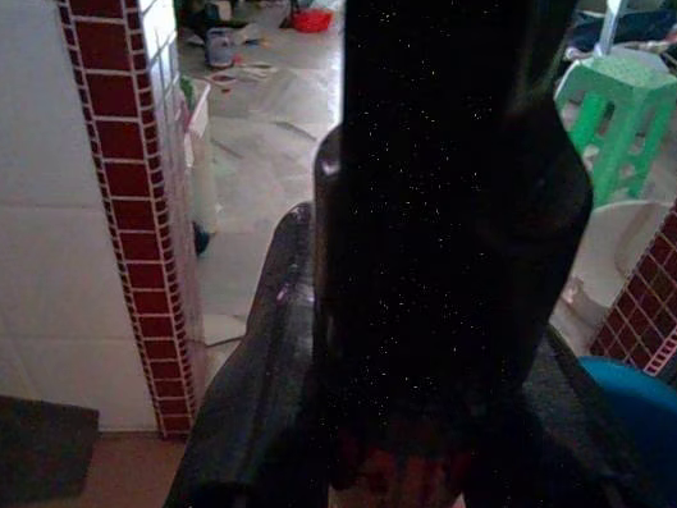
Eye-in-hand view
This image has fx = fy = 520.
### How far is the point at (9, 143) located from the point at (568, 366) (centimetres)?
65.6 centimetres

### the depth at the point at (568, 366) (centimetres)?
6.5 centimetres

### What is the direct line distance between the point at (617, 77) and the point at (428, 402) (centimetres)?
164.0 centimetres

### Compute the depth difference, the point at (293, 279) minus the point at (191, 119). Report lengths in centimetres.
-95.3 centimetres

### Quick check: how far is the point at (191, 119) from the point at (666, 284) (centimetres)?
94.9 centimetres

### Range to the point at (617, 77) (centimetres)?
141.8 centimetres

